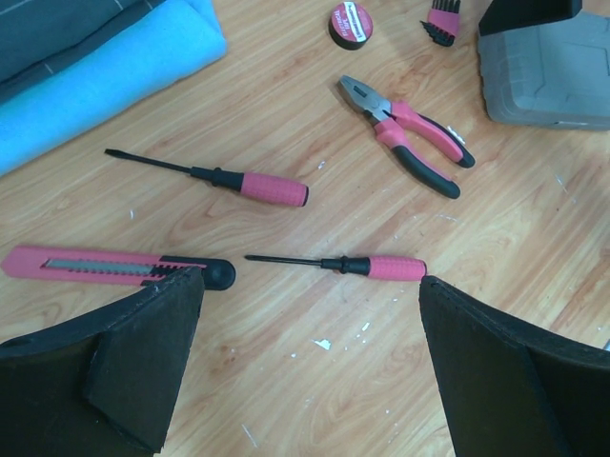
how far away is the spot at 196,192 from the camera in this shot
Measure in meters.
0.307
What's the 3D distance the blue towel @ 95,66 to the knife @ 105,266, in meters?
0.145
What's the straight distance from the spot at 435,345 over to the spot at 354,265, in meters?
0.198
